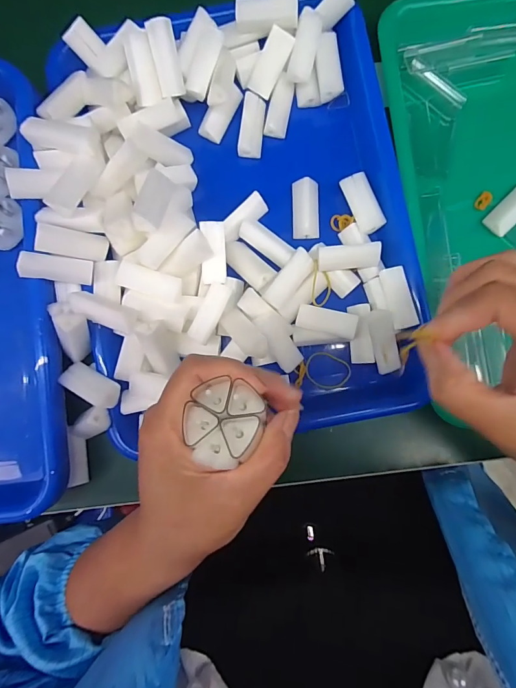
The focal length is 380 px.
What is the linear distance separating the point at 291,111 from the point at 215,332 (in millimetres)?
194

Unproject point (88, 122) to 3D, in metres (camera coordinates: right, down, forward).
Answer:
(-0.121, -0.159, 0.269)

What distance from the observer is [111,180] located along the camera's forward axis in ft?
0.896

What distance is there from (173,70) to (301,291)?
0.186m

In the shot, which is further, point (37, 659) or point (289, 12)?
point (289, 12)

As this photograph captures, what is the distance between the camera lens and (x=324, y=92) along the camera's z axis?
28.9 cm

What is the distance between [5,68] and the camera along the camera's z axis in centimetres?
27.1

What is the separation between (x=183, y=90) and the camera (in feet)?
0.922

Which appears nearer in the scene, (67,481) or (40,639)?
(40,639)

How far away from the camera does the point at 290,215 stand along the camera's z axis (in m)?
0.306

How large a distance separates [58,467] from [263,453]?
17.3cm

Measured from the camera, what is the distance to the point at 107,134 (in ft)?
0.981

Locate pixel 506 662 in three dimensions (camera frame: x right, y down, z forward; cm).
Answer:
(10.8, 13.8, 16.7)

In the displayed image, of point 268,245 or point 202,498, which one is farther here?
point 268,245

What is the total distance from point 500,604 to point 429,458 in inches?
4.94

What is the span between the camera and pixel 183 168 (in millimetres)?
293

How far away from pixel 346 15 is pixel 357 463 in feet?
1.162

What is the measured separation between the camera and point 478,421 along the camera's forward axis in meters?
0.168

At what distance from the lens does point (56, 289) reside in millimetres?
287

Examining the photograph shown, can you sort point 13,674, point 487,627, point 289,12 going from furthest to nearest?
1. point 289,12
2. point 13,674
3. point 487,627

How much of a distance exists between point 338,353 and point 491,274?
0.138 m

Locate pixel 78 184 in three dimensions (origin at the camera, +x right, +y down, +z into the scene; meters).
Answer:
(-0.125, -0.112, 0.265)

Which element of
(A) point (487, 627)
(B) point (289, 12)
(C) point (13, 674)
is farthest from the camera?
(B) point (289, 12)
